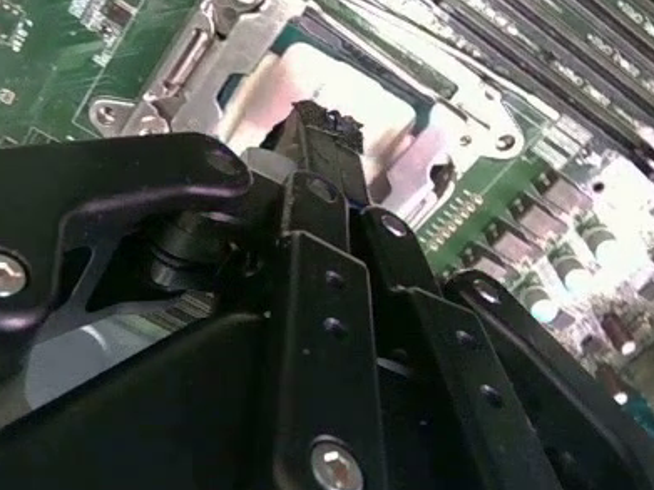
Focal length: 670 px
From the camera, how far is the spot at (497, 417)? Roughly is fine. 3 in.
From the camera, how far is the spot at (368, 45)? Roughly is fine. 6 in.
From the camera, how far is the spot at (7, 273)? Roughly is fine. 3 in.
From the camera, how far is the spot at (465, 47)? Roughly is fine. 7 in.
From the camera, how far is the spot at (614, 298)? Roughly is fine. 9 in.
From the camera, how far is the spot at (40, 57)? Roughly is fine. 6 in.
